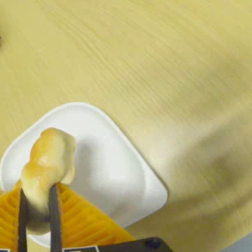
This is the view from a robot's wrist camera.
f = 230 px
| farther object (the point at (126, 51) | the point at (45, 192)) | The point at (126, 51) |
| farther object (the point at (45, 156) | the white plate at (110, 173)) | The white plate at (110, 173) |
| farther object (the point at (165, 117) | the point at (63, 56)) | The point at (63, 56) |
| farther object (the point at (177, 242) | the point at (3, 71)) | The point at (3, 71) |
